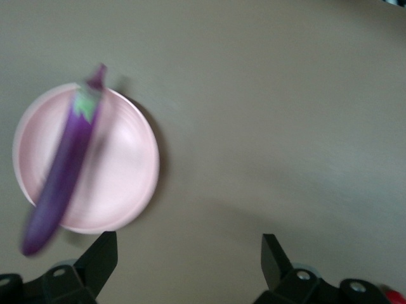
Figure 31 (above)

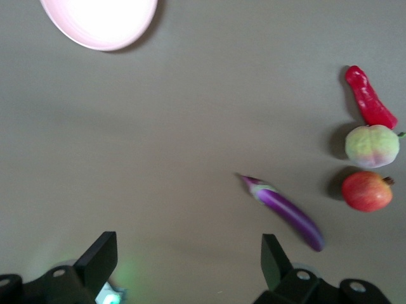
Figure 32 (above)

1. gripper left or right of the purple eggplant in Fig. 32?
left
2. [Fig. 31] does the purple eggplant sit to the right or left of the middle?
left
